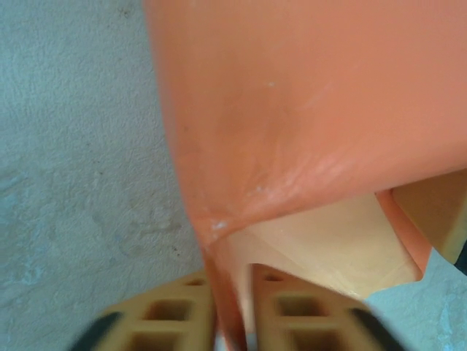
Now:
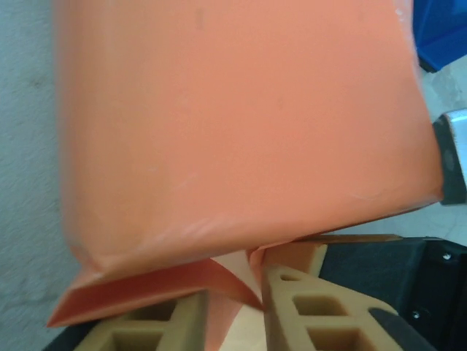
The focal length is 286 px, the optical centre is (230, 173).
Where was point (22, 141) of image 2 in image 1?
[124, 78]
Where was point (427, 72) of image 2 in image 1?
out of view
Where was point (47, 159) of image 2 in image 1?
[149, 94]
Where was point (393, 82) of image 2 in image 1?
out of view
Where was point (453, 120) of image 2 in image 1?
out of view
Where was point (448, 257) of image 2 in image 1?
out of view
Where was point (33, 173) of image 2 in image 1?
[140, 110]
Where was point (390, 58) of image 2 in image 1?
out of view
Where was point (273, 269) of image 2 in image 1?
on the gripper
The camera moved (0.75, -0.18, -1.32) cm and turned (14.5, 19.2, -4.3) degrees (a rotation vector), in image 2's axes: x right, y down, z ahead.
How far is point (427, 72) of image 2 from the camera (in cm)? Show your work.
Match in image 1: out of view, so can't triangulate
Depth by eye ≈ 32.7 cm
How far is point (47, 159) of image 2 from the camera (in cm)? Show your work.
Match in image 1: (149, 94)
Lens distortion: small
Corrected for the turn = (149, 94) rotated by (-14.5, -19.2, 4.3) degrees = (41, 152)
Shift in y = 152 - 159 = -7 px, too small to triangulate
Depth by eye ≈ 10.7 cm
